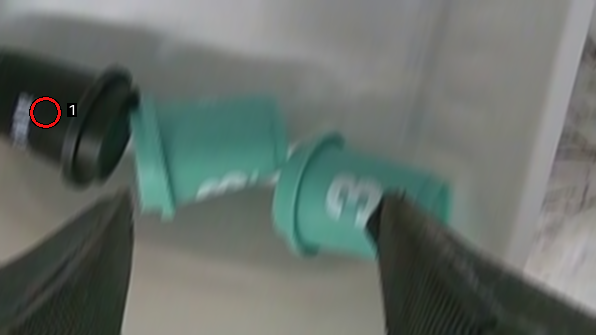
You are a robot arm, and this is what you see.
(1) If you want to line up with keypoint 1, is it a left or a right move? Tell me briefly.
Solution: Left, judging by the image.
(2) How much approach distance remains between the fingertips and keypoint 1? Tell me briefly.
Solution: Estimated 5 centimeters.
